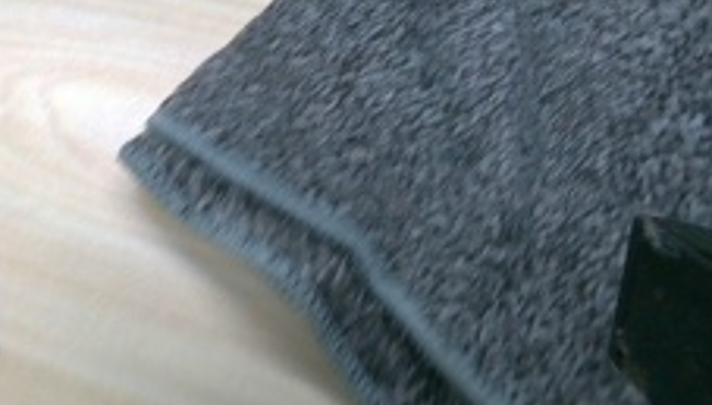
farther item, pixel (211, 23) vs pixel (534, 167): pixel (211, 23)
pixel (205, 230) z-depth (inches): 6
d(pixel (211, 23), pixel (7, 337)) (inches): 4
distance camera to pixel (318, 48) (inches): 7
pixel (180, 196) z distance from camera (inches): 6
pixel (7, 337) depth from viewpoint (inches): 6
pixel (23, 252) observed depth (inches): 6
